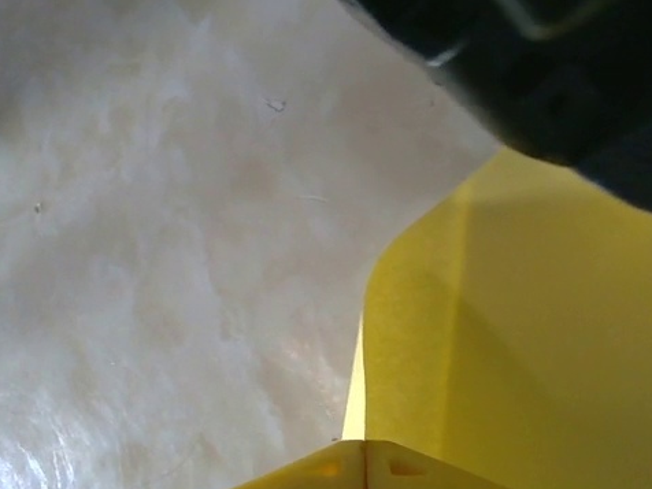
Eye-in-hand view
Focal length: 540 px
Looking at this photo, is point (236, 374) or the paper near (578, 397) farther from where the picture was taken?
point (236, 374)
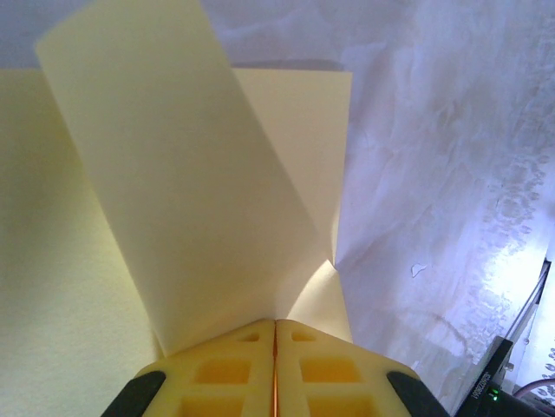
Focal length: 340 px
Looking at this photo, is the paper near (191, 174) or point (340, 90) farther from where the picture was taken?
point (340, 90)
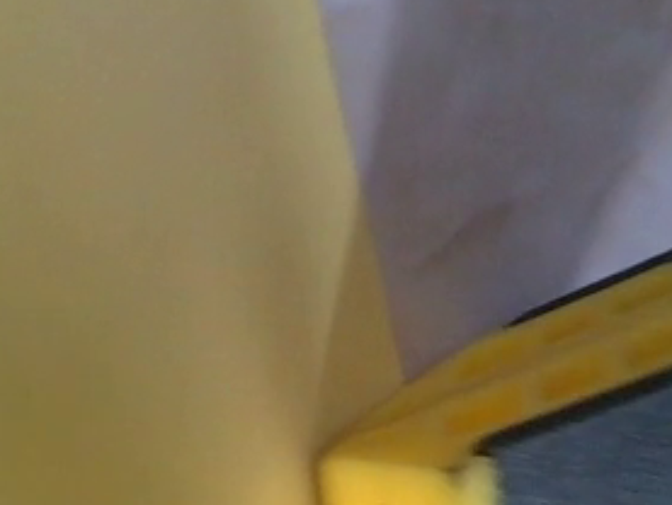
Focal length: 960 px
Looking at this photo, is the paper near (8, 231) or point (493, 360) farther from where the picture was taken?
point (493, 360)
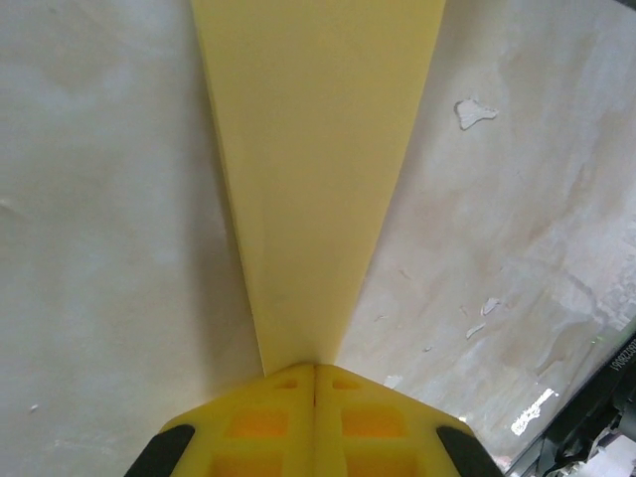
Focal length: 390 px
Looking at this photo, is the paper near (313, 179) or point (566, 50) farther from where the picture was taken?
point (566, 50)
